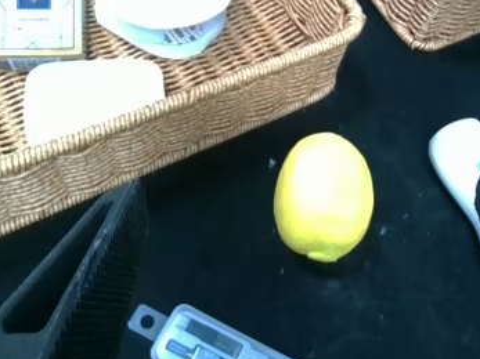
What's the grasp width for the lemon? Don't use digits.
=> six centimetres
depth of the lemon
Don't use digits.
=> twenty-six centimetres
